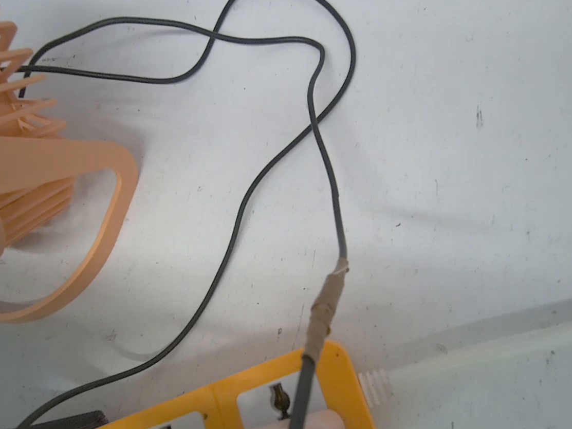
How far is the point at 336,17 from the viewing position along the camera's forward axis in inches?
8.66

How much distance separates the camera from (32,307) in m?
0.173

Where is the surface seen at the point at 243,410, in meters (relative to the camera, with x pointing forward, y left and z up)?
(0.137, 0.018, -0.078)

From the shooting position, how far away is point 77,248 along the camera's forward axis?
0.633ft

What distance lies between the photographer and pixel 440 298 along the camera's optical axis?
16.2 cm

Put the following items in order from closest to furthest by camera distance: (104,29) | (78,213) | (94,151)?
(94,151) < (78,213) < (104,29)

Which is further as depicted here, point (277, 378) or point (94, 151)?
point (94, 151)

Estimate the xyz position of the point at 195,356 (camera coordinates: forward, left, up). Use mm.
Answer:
(165, 46, -68)

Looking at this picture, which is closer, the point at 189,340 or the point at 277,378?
the point at 277,378

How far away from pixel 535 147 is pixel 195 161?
0.170m

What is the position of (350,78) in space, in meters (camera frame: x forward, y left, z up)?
(0.206, -0.034, 0.068)

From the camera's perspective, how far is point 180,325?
0.560ft

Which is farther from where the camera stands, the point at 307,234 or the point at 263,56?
the point at 263,56

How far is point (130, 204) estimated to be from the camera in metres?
0.198

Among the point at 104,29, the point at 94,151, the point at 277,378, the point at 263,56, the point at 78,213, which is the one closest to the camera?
the point at 277,378

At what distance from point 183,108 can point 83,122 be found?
7.1cm

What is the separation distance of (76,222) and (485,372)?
0.225 meters

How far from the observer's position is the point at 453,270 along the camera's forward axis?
16.5cm

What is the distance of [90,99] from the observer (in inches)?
8.99

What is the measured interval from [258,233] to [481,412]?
12.3cm

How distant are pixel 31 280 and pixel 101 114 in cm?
10.8

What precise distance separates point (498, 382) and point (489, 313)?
2.7 centimetres

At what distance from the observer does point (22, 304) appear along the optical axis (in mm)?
185
